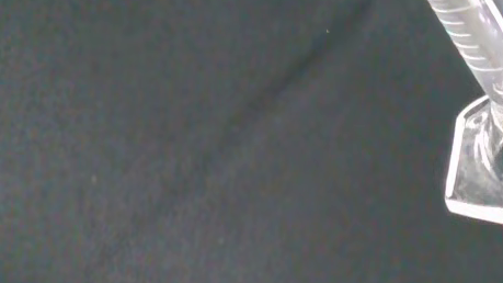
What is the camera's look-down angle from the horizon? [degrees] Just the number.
62

